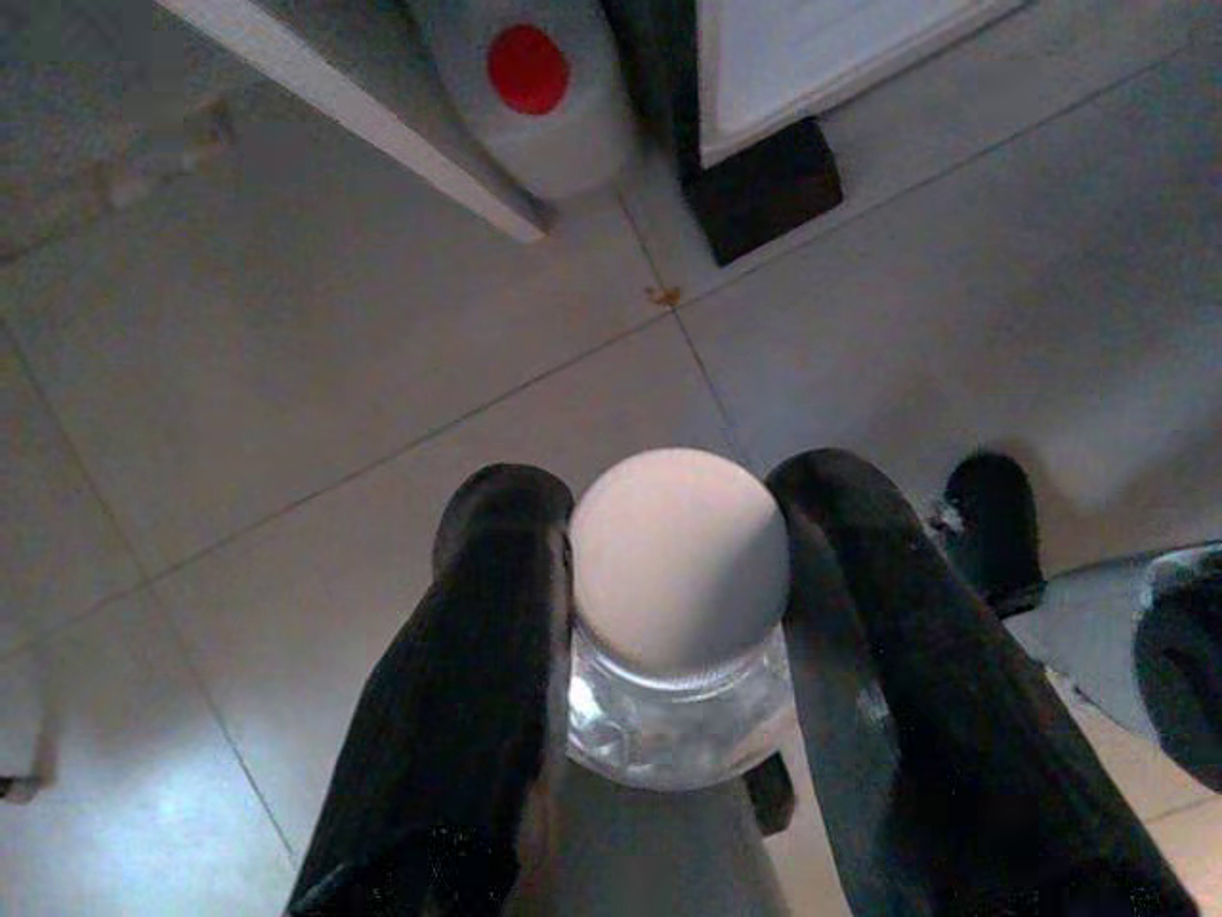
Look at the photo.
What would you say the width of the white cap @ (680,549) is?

2.4 centimetres

